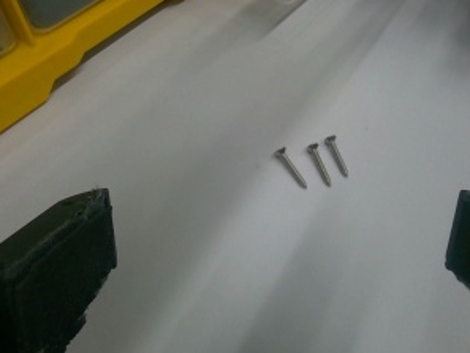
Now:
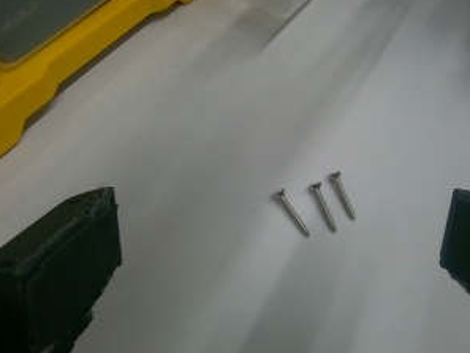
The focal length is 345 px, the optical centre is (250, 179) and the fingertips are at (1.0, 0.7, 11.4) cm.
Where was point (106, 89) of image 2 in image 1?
[127, 60]
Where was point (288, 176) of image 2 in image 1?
[288, 138]
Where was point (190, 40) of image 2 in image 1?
[202, 24]
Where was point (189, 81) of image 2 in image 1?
[200, 58]
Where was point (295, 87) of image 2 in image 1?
[295, 67]
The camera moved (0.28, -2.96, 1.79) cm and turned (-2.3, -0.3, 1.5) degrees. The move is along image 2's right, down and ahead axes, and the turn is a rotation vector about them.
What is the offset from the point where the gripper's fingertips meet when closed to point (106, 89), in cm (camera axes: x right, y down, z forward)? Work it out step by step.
In image 1: (127, 60)
Lens distortion: small
With the camera's turn undone = (127, 60) rotated by (2.3, 0.3, -1.5) degrees = (124, 48)
Disparity in y = 48 - 89 = -41 px
Pixels from centre = 48 - 179 = -131 px
Depth = (focal length × move down - pixels from centre × move ahead) / disparity = (345 × (-2.96) - (-131) × 1.79) / (-41) = (-1021.2 - (-234.49)) / (-41) = -786.71 / (-41) = 19.2 cm
Right of the camera = (x - centre x) × depth / focal length = (106 - 250) × 19.2 / 345 = -8.0 cm
Down from the camera = (y - centre y) × depth / focal length = (89 - 179) × 19.2 / 345 = -5.0 cm
Offset = (right, down, depth) - fingertips = (-8.0, -5.0, 19.2) - (1.0, 0.7, 11.4) = (-9.0, -5.7, 7.8) cm
Would closing now pinch that exact spot? no
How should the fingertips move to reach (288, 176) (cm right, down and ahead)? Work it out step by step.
In image 1: (288, 138)
Lens distortion: small
With the camera's turn undone = (288, 138) rotated by (2.3, 0.3, -1.5) degrees = (289, 123)
Disparity in y = 123 - 176 = -53 px
Pixels from centre = 123 - 179 = -56 px
Depth = (focal length × move down - pixels from centre × move ahead) / disparity = (345 × (-2.96) - (-56) × 1.79) / (-53) = (-1021.2 - (-100.24)) / (-53) = -920.96 / (-53) = 17.4 cm
Right of the camera = (x - centre x) × depth / focal length = (288 - 250) × 17.4 / 345 = 1.9 cm
Down from the camera = (y - centre y) × depth / focal length = (176 - 179) × 17.4 / 345 = -0.2 cm
Offset = (right, down, depth) - fingertips = (1.9, -0.2, 17.4) - (1.0, 0.7, 11.4) = (0.9, -0.9, 6.0) cm
Would closing now pinch that exact spot? no
